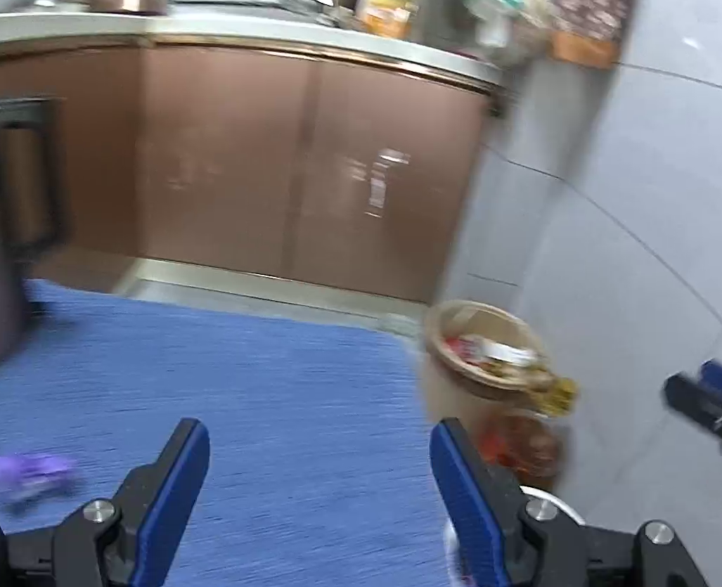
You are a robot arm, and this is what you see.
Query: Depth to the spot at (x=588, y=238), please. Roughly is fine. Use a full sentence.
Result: The depth of the spot at (x=588, y=238) is 79 centimeters.
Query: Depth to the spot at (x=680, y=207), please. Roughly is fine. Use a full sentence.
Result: The depth of the spot at (x=680, y=207) is 52 centimeters.
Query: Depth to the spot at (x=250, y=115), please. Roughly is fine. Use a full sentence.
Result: The depth of the spot at (x=250, y=115) is 99 centimeters.
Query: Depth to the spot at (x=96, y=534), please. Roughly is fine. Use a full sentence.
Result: The depth of the spot at (x=96, y=534) is 6 centimeters.
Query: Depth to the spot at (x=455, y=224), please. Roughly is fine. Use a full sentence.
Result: The depth of the spot at (x=455, y=224) is 117 centimeters.
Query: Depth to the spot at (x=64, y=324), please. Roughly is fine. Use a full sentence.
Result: The depth of the spot at (x=64, y=324) is 37 centimeters.
